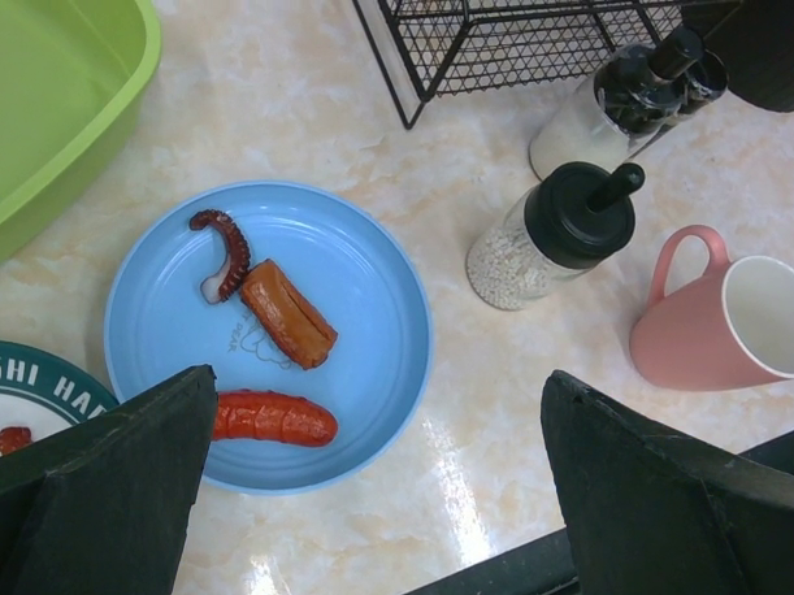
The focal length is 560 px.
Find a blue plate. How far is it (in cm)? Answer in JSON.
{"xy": [170, 331], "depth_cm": 34.7}
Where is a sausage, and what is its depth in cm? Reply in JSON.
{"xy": [273, 416], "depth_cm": 32.5}
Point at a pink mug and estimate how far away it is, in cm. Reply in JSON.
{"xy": [733, 334], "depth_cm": 33.7}
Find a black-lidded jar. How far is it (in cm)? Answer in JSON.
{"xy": [568, 226], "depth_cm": 31.9}
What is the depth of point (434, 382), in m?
0.389
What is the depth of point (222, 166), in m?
0.395
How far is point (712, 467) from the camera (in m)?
0.084
